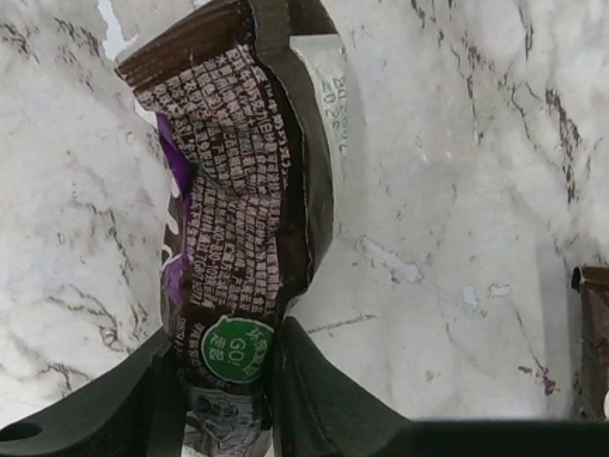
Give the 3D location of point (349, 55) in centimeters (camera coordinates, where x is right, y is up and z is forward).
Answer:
(1.1, 4.3, 14.0)

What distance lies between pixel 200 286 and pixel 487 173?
0.083 metres

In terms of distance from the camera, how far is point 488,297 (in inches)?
6.29

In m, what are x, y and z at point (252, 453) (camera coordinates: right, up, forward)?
(-0.013, -0.055, 0.132)

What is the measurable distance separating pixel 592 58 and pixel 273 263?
0.095 m

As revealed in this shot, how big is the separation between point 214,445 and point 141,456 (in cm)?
5.4

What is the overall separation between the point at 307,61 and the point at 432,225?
0.220 ft

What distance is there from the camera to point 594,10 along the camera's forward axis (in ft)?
0.453

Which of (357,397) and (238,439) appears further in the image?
(238,439)

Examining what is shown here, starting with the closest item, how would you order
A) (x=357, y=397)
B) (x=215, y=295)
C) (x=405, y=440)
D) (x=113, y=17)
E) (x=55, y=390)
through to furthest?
(x=405, y=440)
(x=357, y=397)
(x=215, y=295)
(x=113, y=17)
(x=55, y=390)

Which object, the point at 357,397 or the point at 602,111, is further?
the point at 602,111

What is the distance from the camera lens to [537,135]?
0.481ft

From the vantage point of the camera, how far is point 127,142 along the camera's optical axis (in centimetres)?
14.6

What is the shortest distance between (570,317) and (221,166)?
0.378 feet

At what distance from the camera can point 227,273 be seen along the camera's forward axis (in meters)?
0.109

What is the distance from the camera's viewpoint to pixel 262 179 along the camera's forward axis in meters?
0.101

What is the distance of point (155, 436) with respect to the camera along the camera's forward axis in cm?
8.9

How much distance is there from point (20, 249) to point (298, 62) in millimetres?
104

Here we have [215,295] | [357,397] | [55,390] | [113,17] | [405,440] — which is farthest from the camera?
[55,390]

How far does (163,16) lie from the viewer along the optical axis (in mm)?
136

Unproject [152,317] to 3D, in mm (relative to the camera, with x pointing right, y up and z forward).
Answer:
(-46, -27, 161)

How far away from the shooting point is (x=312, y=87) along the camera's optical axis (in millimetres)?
105

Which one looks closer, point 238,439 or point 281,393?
point 281,393
